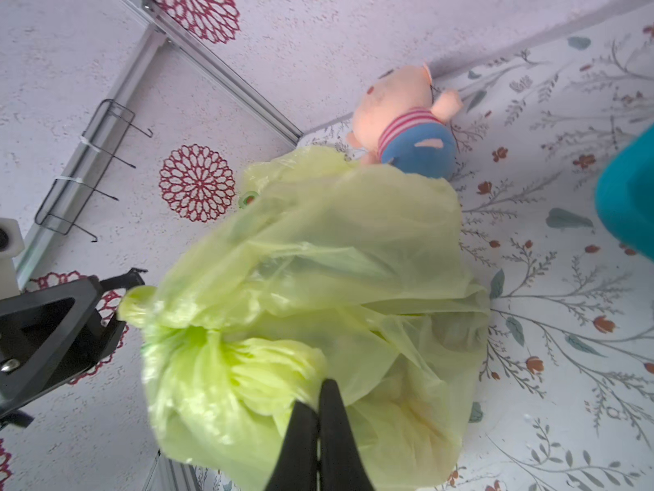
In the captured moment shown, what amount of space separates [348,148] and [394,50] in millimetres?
166

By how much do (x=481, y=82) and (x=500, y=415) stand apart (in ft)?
1.199

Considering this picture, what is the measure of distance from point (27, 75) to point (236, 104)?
0.375 m

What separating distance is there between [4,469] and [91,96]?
2.163ft

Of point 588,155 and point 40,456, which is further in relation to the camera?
point 40,456

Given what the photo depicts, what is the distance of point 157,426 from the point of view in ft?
0.357

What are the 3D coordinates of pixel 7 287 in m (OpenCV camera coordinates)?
(-0.220, 0.027, 0.182)

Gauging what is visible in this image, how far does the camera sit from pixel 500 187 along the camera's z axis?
29.8cm

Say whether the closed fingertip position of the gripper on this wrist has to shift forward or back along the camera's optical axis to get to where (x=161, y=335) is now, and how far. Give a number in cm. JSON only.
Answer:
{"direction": "forward", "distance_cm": 1.9}

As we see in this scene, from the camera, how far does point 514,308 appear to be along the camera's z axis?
24.9 centimetres

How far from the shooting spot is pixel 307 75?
0.566 meters

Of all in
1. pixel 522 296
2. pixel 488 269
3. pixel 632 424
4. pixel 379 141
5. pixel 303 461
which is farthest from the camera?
pixel 379 141

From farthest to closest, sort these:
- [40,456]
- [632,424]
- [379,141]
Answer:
1. [40,456]
2. [379,141]
3. [632,424]

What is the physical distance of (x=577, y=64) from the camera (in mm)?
289

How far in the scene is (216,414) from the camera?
0.319 feet

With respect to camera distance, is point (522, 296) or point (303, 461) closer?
point (303, 461)

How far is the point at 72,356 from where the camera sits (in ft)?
0.654

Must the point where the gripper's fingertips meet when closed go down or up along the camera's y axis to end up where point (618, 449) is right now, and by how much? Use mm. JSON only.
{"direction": "down", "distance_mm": 72}

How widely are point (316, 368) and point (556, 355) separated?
0.736ft

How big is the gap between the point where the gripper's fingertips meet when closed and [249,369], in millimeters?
27

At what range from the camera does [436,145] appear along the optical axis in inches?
11.85

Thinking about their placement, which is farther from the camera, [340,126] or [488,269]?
[340,126]

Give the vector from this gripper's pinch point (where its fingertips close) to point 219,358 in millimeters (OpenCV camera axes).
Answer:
(-38, -9, 7)

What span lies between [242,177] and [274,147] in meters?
0.127

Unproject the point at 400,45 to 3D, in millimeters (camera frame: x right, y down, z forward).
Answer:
(118, -299, 438)

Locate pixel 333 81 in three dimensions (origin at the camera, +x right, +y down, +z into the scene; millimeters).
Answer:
(12, -311, 553)

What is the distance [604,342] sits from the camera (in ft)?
0.668
